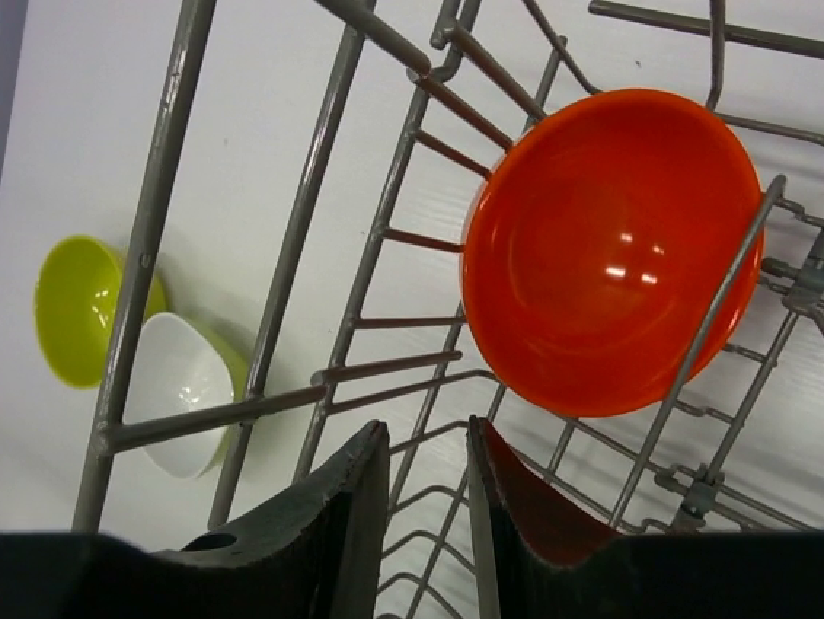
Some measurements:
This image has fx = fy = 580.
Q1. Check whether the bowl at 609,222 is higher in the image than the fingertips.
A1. yes

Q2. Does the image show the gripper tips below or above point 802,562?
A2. above

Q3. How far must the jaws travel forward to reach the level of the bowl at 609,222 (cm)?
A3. 9.9 cm

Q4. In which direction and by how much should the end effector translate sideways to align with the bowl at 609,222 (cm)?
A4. 6.7 cm right

